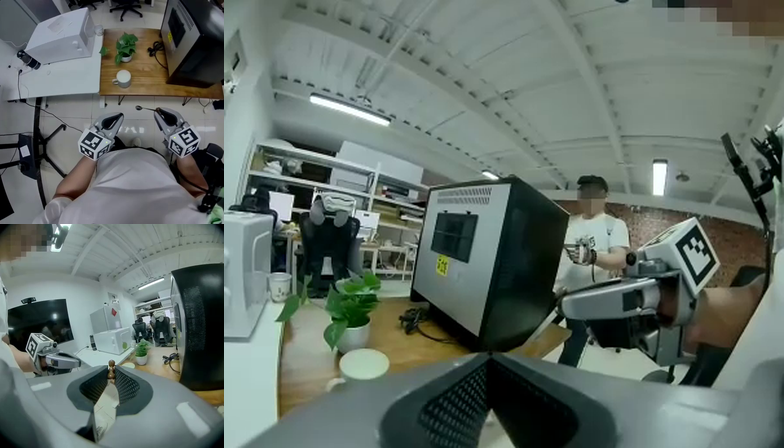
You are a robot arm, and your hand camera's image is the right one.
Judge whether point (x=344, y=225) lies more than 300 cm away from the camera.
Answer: No
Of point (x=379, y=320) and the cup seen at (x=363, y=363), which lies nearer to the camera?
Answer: The cup seen at (x=363, y=363)
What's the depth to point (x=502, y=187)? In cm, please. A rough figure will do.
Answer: Roughly 49 cm
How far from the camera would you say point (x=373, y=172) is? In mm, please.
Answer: Roughly 2841 mm
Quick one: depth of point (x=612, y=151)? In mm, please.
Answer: Roughly 3069 mm
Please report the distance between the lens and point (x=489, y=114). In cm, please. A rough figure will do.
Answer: Roughly 278 cm
